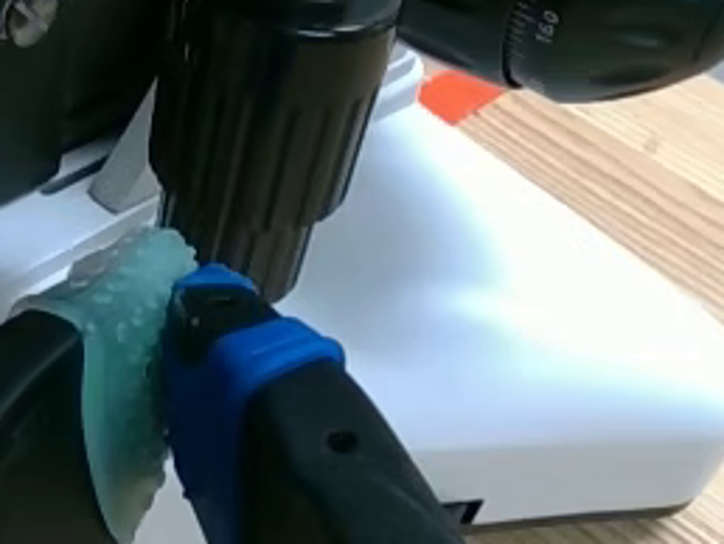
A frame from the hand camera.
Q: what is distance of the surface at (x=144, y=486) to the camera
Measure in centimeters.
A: 12.3cm
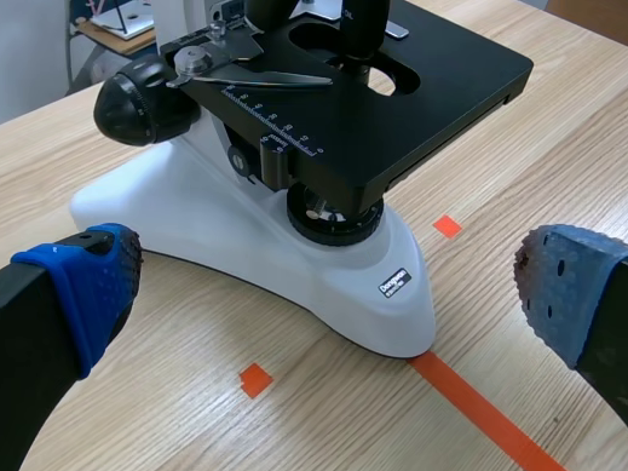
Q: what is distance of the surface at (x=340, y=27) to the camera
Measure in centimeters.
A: 24.5cm
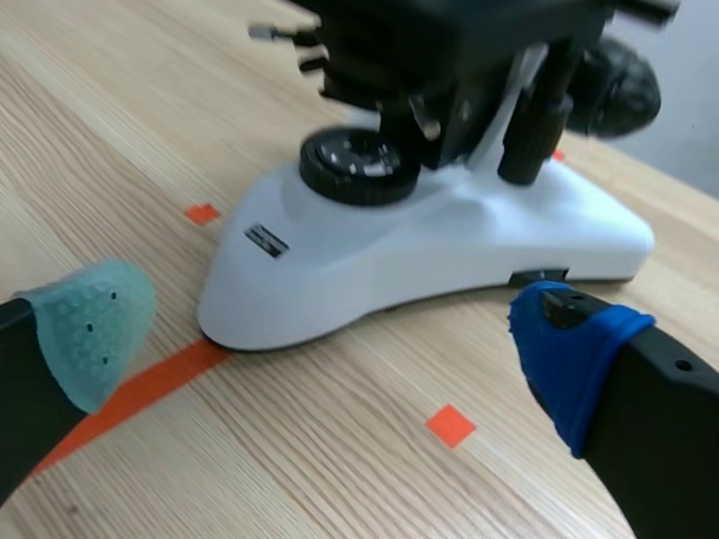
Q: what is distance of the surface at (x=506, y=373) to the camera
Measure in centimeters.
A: 30.4cm
